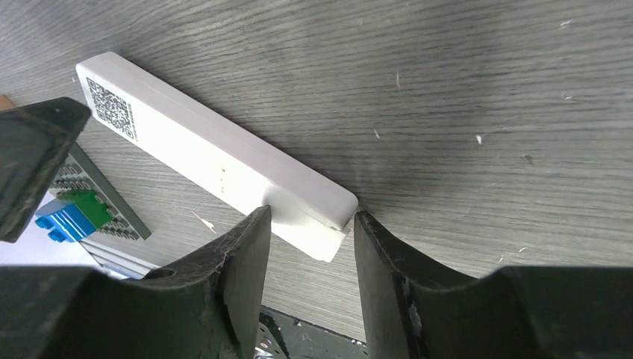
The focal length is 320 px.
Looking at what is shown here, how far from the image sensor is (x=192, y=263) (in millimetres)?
83

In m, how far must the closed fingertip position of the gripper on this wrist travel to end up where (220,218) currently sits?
0.099

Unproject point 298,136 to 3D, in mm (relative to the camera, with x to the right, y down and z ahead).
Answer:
(-9, -19, 141)

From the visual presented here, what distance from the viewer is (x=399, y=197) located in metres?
0.134

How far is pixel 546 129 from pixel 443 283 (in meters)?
0.058

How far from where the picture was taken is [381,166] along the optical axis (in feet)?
0.422

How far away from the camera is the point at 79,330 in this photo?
0.110 ft

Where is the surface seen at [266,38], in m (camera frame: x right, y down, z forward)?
(-0.019, -0.052, 0.118)

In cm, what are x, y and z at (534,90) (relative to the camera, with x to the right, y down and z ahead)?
(5.9, -2.5, 8.7)

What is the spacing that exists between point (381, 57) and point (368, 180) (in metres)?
0.052

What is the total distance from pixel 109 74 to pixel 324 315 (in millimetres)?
202

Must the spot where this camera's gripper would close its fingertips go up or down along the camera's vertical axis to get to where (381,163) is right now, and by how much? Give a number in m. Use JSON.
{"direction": "up", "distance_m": 0.024}

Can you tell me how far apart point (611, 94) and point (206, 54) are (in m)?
0.138

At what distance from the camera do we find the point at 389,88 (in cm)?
10.7

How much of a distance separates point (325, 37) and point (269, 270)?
0.179 m

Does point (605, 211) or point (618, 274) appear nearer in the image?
point (618, 274)

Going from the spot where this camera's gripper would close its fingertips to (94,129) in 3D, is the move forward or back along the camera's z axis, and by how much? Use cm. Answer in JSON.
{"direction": "forward", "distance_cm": 8.6}

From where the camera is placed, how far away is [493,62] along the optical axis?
8.8 cm

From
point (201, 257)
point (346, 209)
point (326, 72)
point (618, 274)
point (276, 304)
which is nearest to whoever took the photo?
point (618, 274)

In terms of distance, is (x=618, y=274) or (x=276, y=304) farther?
(x=276, y=304)

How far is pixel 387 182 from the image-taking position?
0.435 feet

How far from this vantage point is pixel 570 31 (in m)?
0.076

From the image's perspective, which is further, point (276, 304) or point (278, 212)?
point (276, 304)

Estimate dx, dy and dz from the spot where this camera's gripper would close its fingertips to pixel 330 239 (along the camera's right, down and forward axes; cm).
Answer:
(0.8, 0.9, -1.0)

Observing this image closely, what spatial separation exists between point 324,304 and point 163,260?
0.700ft

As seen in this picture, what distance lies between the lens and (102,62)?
15.5cm

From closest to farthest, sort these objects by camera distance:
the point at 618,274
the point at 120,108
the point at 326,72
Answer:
the point at 618,274 → the point at 326,72 → the point at 120,108
